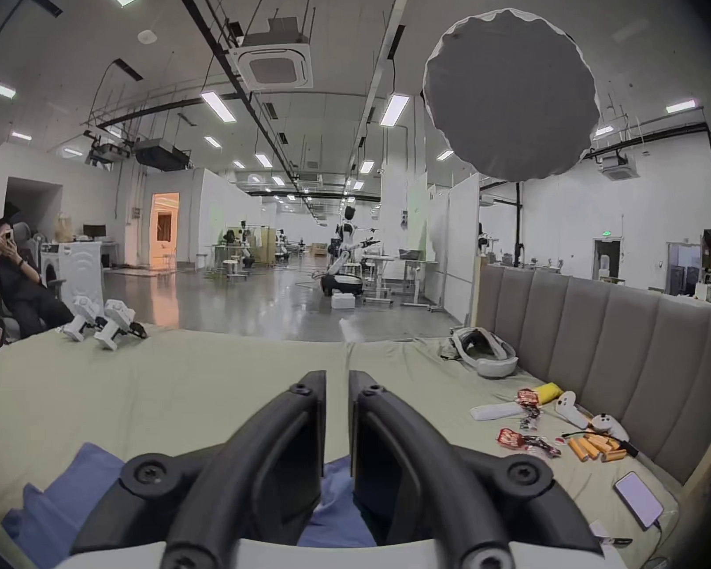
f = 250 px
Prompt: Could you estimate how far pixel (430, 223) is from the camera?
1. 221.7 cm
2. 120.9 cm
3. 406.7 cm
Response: 3

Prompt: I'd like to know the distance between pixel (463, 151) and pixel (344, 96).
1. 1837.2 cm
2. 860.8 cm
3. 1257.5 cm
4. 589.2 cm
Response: 4

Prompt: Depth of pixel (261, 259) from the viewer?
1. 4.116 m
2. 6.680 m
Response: 2

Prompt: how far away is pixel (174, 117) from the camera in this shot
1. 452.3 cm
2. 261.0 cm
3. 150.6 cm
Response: 1

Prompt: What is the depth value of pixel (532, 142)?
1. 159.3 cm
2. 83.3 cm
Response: 2

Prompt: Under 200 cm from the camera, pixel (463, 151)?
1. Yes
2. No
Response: 1

